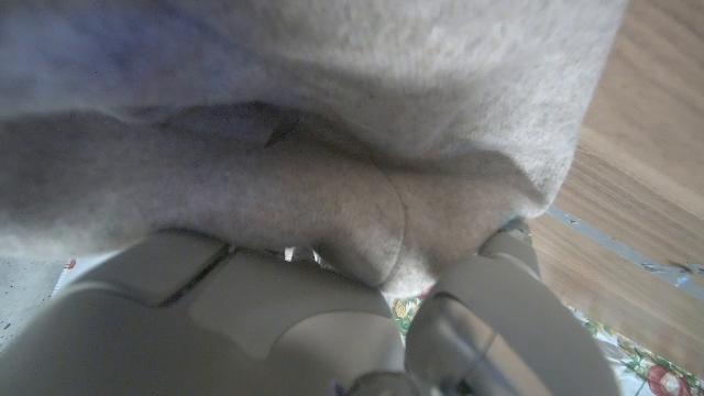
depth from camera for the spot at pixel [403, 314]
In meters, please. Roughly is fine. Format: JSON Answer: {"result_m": 0.43}
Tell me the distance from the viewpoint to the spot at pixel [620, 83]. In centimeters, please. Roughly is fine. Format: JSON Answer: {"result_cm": 11}
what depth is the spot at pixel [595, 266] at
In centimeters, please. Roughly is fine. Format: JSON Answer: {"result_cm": 27}
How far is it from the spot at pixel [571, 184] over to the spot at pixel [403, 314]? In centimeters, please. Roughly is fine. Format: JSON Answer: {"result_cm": 33}
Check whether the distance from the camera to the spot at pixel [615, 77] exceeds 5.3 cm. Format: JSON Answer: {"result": true}
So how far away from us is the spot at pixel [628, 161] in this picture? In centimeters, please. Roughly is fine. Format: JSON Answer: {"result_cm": 14}
